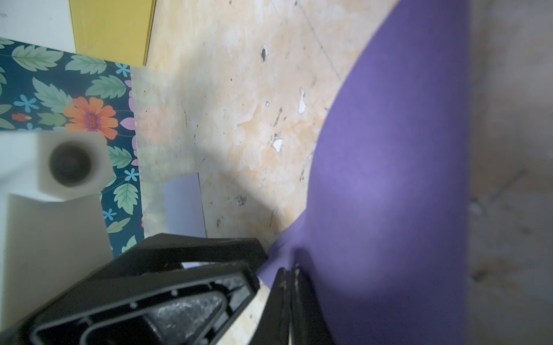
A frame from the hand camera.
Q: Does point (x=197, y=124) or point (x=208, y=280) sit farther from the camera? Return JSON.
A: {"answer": "point (x=197, y=124)"}
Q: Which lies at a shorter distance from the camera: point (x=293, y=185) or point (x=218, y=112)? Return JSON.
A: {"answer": "point (x=293, y=185)"}
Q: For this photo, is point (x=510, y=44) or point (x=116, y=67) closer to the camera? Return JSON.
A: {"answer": "point (x=510, y=44)"}
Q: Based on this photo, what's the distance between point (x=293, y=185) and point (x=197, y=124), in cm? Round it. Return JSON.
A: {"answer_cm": 13}
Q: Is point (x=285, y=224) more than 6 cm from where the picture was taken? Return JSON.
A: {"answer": true}
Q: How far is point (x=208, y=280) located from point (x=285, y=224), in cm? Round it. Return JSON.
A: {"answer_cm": 4}
